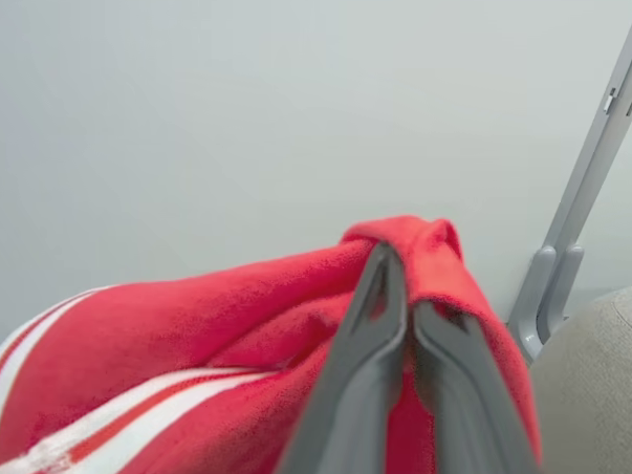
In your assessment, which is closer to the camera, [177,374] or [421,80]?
[177,374]

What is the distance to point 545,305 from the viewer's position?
0.85 metres

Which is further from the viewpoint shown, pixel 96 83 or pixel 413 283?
pixel 96 83

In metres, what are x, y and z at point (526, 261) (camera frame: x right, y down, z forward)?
(0.339, 0.039, 0.785)

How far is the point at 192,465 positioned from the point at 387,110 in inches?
20.46

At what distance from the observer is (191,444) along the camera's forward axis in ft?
0.37

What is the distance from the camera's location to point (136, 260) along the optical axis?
23.43 inches

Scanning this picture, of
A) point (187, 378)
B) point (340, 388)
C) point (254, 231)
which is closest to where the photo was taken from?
point (340, 388)

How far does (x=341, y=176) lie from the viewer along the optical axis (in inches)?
24.03

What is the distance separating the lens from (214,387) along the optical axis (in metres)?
0.12

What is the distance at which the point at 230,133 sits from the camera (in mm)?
547

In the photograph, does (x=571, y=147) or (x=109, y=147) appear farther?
(x=571, y=147)

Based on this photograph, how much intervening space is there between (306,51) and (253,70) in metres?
0.06

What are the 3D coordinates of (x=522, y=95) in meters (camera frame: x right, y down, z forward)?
(0.265, -0.183, 0.623)

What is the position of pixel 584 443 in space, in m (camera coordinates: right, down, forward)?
(0.262, 0.203, 0.468)

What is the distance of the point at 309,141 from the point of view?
0.57 m

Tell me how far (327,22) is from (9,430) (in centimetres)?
46.8

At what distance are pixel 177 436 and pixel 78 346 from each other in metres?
0.04

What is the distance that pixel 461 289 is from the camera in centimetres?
8.8

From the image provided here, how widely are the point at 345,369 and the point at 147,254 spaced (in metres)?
0.55

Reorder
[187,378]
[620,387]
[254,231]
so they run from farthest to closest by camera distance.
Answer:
1. [254,231]
2. [620,387]
3. [187,378]

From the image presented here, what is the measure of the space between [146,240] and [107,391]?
0.47 metres

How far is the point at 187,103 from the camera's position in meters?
0.52
